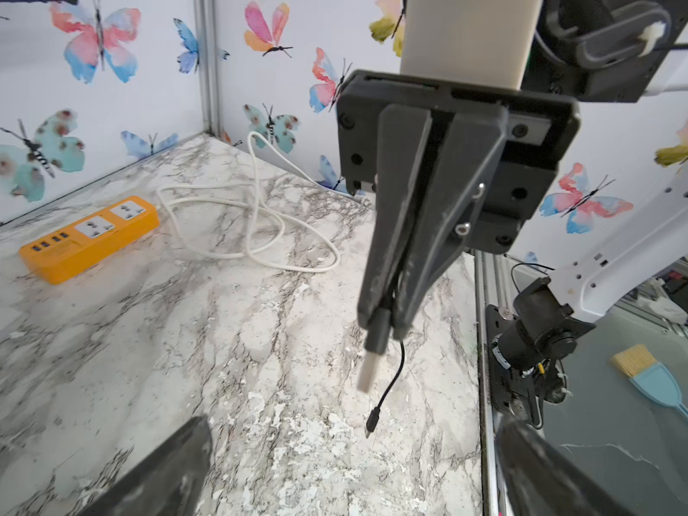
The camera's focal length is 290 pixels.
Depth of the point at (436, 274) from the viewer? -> 9.7 cm.
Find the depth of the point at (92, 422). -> 29.4 cm.
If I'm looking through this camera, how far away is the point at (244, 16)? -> 61.5 cm.
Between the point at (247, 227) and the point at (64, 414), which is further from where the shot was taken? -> The point at (247, 227).
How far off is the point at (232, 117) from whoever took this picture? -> 75.3 cm.
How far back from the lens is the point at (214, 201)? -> 56.6 cm.
